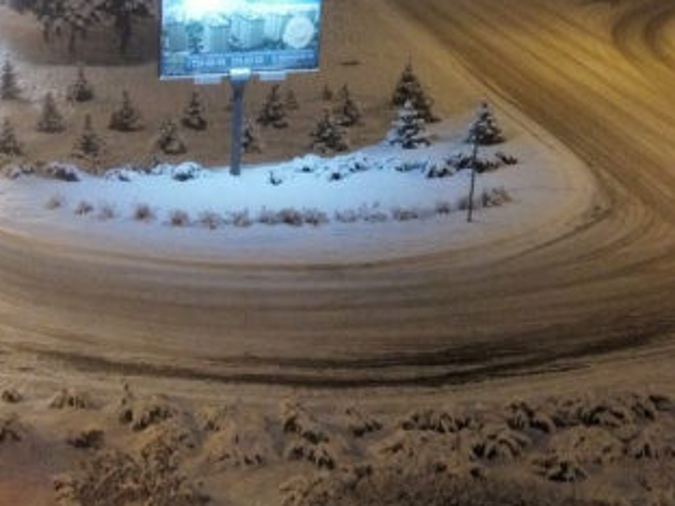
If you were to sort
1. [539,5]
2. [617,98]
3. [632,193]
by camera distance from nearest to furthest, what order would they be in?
[632,193] < [617,98] < [539,5]

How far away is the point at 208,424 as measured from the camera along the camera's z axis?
1915 cm

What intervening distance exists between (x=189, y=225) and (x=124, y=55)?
733 inches

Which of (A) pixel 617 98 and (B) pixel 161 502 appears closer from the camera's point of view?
(B) pixel 161 502

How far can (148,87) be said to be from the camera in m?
41.2

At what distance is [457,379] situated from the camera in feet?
71.0

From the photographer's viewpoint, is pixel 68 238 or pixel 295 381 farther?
pixel 68 238

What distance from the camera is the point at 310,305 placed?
24371mm

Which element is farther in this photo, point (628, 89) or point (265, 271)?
point (628, 89)

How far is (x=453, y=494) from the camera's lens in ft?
57.8

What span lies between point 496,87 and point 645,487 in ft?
78.3

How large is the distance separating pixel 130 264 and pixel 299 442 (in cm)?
811

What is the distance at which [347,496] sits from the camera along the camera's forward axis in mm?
17359

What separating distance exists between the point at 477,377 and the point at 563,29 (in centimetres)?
3008

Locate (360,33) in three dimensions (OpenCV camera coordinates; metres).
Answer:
(0.65, -6.84, 48.27)

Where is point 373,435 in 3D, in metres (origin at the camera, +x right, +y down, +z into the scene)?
(0.41, 2.28, 19.49)

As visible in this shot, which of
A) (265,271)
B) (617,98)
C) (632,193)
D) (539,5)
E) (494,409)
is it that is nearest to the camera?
(494,409)

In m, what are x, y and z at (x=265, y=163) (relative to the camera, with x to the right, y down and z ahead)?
(-1.58, -1.95, 33.39)

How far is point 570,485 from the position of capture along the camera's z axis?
18450 millimetres

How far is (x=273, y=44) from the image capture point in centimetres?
3108

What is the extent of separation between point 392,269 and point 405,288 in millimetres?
1040

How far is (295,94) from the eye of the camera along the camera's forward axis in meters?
40.5

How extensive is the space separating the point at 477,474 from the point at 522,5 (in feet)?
126
